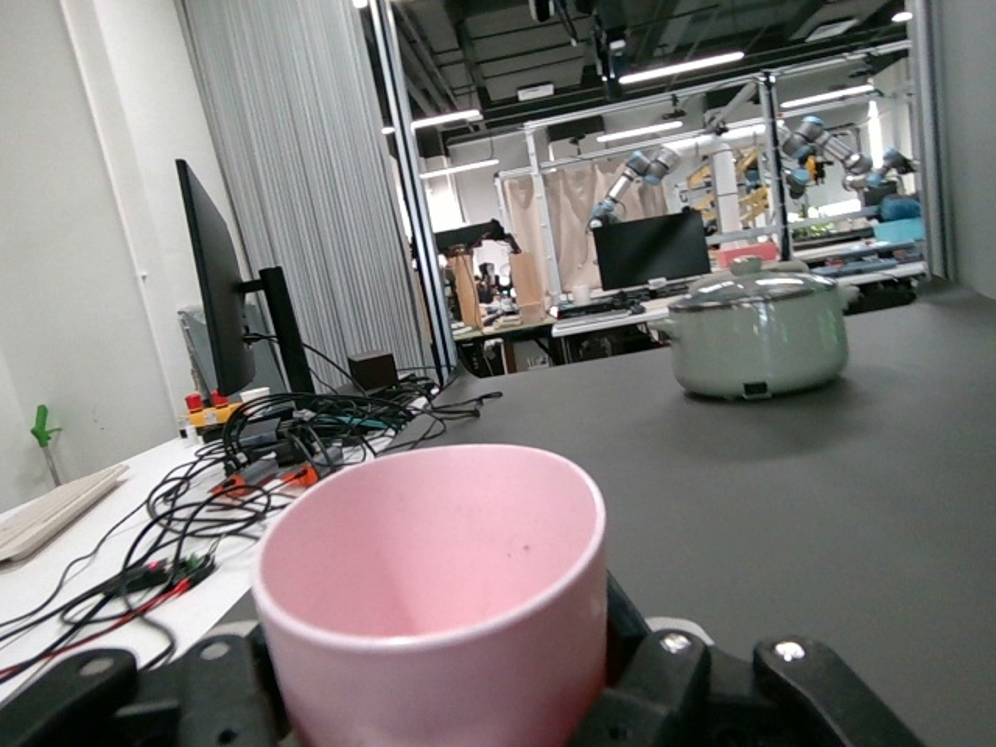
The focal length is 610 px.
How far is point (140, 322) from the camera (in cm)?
220.4
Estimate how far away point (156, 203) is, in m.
2.172
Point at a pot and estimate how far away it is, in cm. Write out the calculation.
Pixel: (755, 333)
Opposite edges: (669, 317), (846, 342)
Span in the image = √((846 − 669)² + (342 − 317)²) = 179 px
Physical span ≈ 24.0 cm
Distance from the camera = focal length × physical span / span in the image = 610 × 24.0 / 179 = 81.8 cm
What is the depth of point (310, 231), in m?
2.640
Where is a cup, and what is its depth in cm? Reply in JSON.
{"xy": [430, 595], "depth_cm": 14.8}
